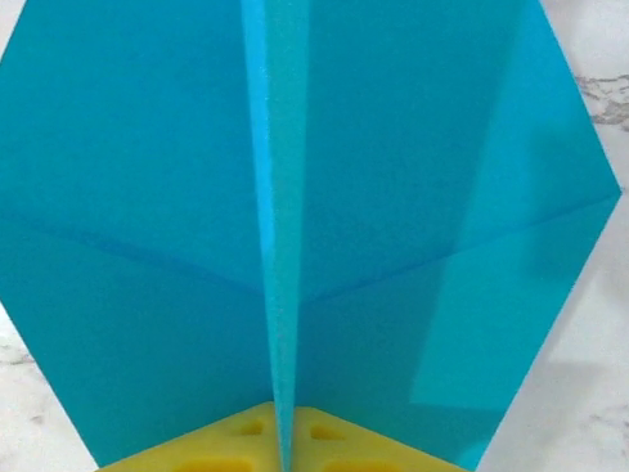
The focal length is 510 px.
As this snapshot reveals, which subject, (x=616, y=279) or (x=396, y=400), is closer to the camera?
(x=396, y=400)

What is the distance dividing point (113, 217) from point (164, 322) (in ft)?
0.071

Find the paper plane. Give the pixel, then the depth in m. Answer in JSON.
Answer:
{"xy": [279, 180], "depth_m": 0.095}

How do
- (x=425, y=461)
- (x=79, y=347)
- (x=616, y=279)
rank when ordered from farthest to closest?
(x=616, y=279) > (x=79, y=347) > (x=425, y=461)

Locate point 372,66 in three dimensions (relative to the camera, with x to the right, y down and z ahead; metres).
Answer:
(0.011, -0.031, 0.094)

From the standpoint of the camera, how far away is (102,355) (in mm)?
93

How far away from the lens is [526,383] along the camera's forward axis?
0.118 metres

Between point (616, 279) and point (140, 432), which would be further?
point (616, 279)

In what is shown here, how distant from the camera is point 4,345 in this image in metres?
0.119

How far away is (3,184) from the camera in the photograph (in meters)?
0.093

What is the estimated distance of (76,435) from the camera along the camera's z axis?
118 millimetres

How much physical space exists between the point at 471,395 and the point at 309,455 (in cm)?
4.7

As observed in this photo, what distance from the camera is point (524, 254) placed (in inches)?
3.93

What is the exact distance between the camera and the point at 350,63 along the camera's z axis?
9.4 cm

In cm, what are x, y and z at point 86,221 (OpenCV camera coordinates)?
(-4.3, -0.3, 9.2)

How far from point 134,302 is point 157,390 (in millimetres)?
17

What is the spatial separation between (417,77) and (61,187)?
70 millimetres

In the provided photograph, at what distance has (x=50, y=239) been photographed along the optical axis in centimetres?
9.3
